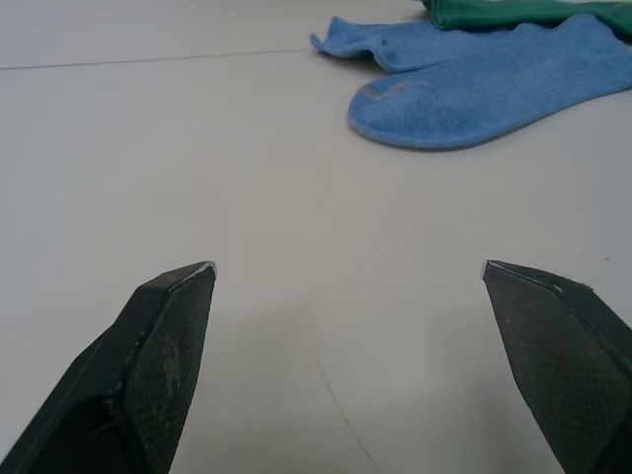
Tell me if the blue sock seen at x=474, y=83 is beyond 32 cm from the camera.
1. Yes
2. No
2
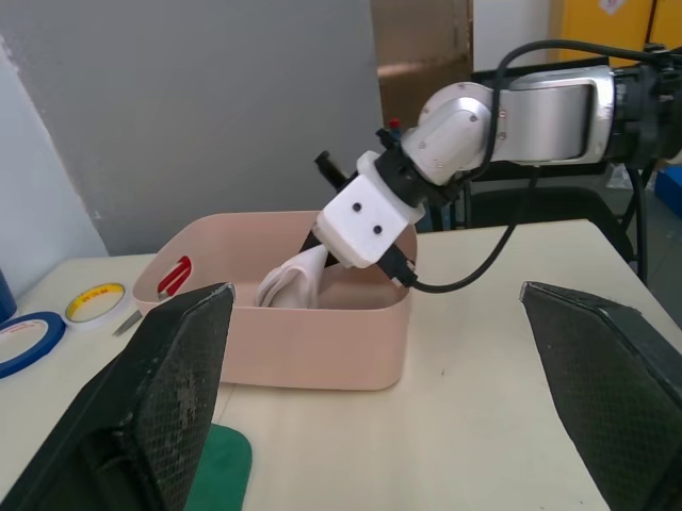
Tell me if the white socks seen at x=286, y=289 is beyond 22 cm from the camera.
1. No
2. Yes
2
